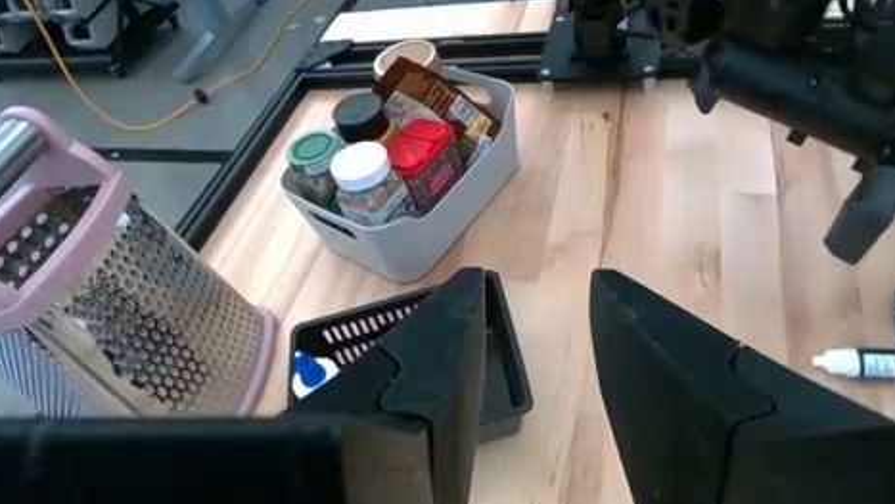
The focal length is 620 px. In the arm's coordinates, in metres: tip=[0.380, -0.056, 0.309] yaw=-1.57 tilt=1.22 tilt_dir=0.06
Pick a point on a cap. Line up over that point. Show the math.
Cap: at (361, 121)
Spot straight below the gripper: below the image
Gap right in the image ~ -0.142 m
Gap up in the image ~ 0.359 m
Image right, in the arm's axes = (cos(yaw), sin(yaw)) = (cos(-1.57), sin(-1.57)) = (0.001, -1.000)
Image up, in the arm's axes = (-sin(yaw), cos(yaw)) = (1.000, 0.001)
Move = gap right * image right + gap up * image up = -0.142 * (0.001, -1.000) + 0.359 * (1.000, 0.001) = (0.359, 0.142) m
Target = tip + move = (0.380, -0.056) + (0.359, 0.142) = (0.739, 0.086) m
Distance to move = sqrt(0.359**2 + 0.142**2) = 0.386 m
Lined up to begin with (within 0.02 m)? 0.386 >= 0.02, so no
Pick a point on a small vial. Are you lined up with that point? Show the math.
Small vial: at (865, 363)
Spot straight below the gripper: below the image
Gap right in the image ~ 0.187 m
Gap up in the image ~ 0.156 m
Image right, in the arm's axes = (cos(yaw), sin(yaw)) = (cos(-1.57), sin(-1.57)) = (0.001, -1.000)
Image up, in the arm's axes = (-sin(yaw), cos(yaw)) = (1.000, 0.001)
Move = gap right * image right + gap up * image up = 0.187 * (0.001, -1.000) + 0.156 * (1.000, 0.001) = (0.156, -0.187) m
Target = tip + move = (0.380, -0.056) + (0.156, -0.187) = (0.536, -0.243) m
Distance to move = sqrt(0.156**2 + (-0.187)**2) = 0.244 m
Lined up (within 0.02 m)? 0.244 >= 0.02, so no
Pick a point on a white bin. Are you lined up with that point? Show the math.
White bin: at (395, 248)
Spot straight below the gripper: below the image
Gap right in the image ~ -0.122 m
Gap up in the image ~ 0.279 m
Image right, in the arm's axes = (cos(yaw), sin(yaw)) = (cos(-1.57), sin(-1.57)) = (0.001, -1.000)
Image up, in the arm's axes = (-sin(yaw), cos(yaw)) = (1.000, 0.001)
Move = gap right * image right + gap up * image up = -0.122 * (0.001, -1.000) + 0.279 * (1.000, 0.001) = (0.279, 0.122) m
Target = tip + move = (0.380, -0.056) + (0.279, 0.122) = (0.659, 0.066) m
Distance to move = sqrt(0.279**2 + 0.122**2) = 0.305 m
Lined up (within 0.02 m)? 0.305 >= 0.02, so no
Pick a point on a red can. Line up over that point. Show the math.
Red can: at (426, 160)
Spot straight below the gripper: below the image
Gap right in the image ~ -0.093 m
Gap up in the image ~ 0.337 m
Image right, in the arm's axes = (cos(yaw), sin(yaw)) = (cos(-1.57), sin(-1.57)) = (0.001, -1.000)
Image up, in the arm's axes = (-sin(yaw), cos(yaw)) = (1.000, 0.001)
Move = gap right * image right + gap up * image up = -0.093 * (0.001, -1.000) + 0.337 * (1.000, 0.001) = (0.337, 0.093) m
Target = tip + move = (0.380, -0.056) + (0.337, 0.093) = (0.717, 0.037) m
Distance to move = sqrt(0.337**2 + 0.093**2) = 0.350 m
Lined up to begin with (within 0.02 m)? 0.350 >= 0.02, so no
